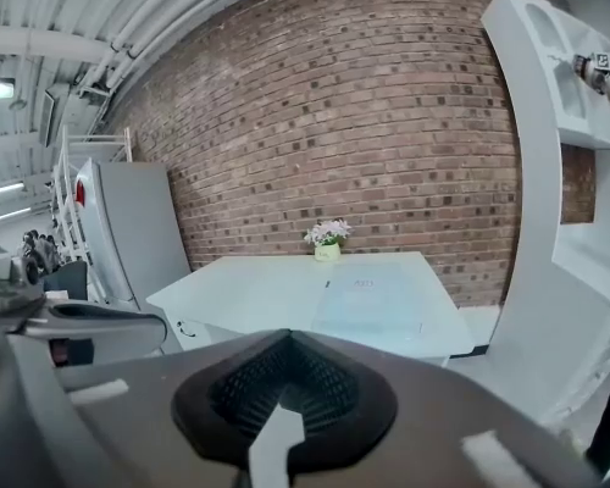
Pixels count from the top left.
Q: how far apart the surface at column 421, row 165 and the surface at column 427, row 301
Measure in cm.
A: approx. 61.2 cm
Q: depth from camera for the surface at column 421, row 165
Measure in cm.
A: approx. 73.5 cm
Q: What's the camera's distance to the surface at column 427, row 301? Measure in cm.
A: approx. 47.4 cm
